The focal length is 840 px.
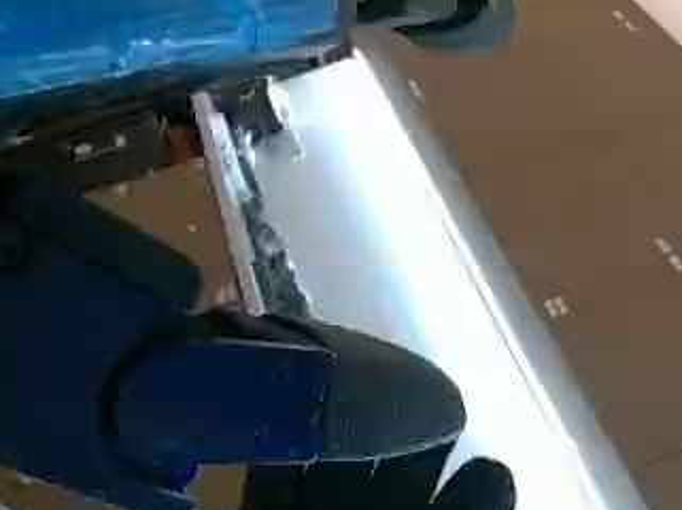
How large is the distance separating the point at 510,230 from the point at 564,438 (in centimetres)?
57.2

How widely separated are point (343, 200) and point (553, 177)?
711 mm

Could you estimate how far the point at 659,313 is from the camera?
6.569 feet

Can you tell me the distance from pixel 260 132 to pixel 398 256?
0.854 metres

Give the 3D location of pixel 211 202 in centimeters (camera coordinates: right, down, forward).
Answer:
(-40.5, -16.5, 261.8)

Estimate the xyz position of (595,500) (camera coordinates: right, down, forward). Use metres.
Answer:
(0.579, 0.555, 1.913)

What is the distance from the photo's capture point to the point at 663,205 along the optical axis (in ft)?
7.175

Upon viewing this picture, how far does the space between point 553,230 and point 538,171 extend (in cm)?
22.0

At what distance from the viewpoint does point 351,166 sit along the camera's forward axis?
110.65 inches

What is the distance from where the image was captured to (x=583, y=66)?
2584mm

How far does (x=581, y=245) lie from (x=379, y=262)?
0.623m

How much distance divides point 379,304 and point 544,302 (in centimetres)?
51.9

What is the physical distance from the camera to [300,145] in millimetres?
2962

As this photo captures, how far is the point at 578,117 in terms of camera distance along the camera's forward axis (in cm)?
244.8

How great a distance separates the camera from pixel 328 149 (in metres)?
2.910

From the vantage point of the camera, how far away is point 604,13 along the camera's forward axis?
2721 mm

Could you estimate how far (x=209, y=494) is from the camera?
1.865 m

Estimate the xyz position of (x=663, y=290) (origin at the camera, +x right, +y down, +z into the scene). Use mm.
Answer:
(791, 85, 2034)
